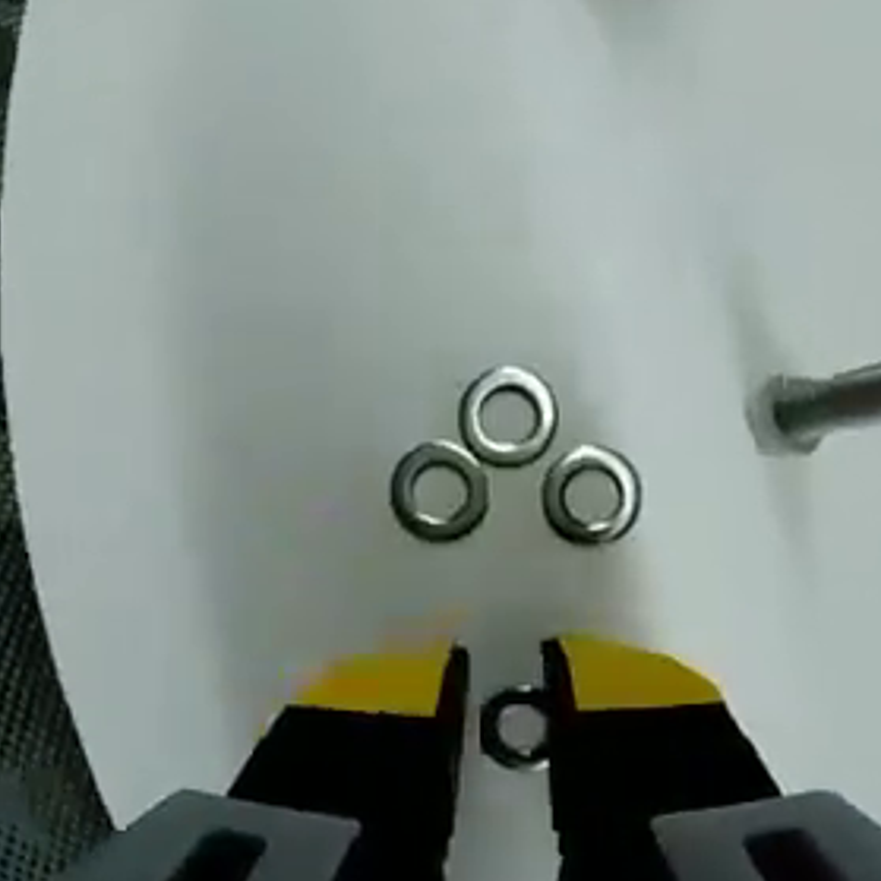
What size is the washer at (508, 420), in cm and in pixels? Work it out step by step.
True size ≈ 2.0 cm
Endpoints: (508, 367), (508, 465)
Apparent size = 465 - 367 = 98 px
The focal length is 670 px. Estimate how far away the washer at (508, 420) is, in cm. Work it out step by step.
Depth = focal length * true size / apparent size = 670 * 2.0 / 98 = 13.7 cm
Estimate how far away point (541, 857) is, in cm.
11.5
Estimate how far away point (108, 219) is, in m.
0.146
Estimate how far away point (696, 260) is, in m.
0.138
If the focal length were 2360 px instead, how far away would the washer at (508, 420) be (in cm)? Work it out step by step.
Depth = focal length * true size / apparent size = 2360 * 2.0 / 98 = 48.2 cm
